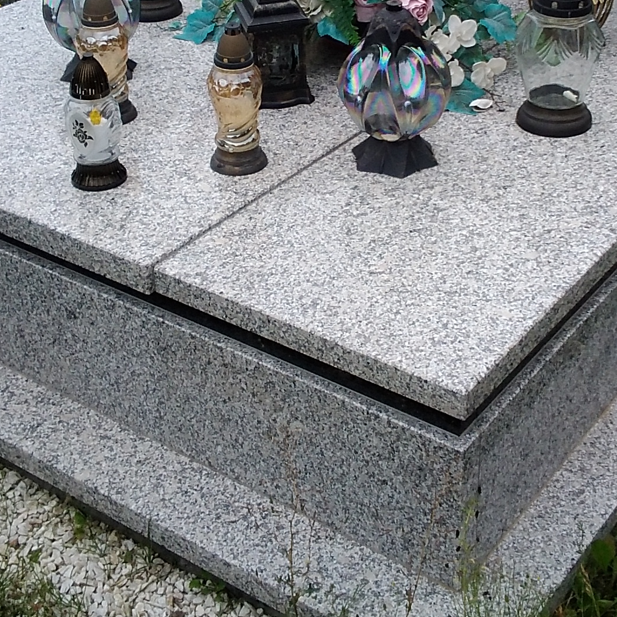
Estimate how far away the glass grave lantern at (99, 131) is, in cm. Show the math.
Edge pixels: (86, 57), (101, 190)
Physical size ≈ 22.9 cm
Size in the image = √((101 - 86)² + (190 - 57)²) = 134 px
Focal length ≈ 1270 px
Distance = focal length × physical size / size in the image = 1270 × 22.9 / 134 = 217.0 cm
